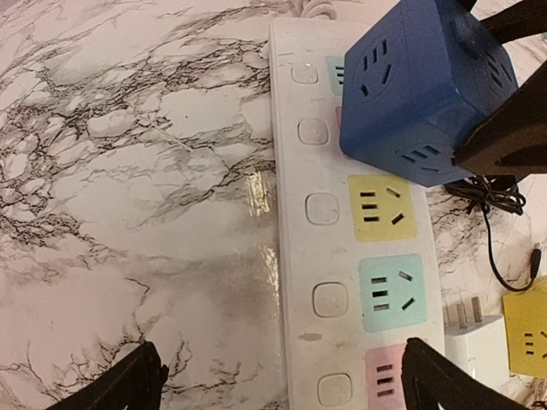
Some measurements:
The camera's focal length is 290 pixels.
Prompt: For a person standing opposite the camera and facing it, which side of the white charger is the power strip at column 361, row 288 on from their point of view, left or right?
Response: right

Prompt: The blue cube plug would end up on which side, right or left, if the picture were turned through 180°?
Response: left

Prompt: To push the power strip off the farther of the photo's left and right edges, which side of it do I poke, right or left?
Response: right

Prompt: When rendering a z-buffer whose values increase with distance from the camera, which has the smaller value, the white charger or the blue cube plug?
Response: the blue cube plug

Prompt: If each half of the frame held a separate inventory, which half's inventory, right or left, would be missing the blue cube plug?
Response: left

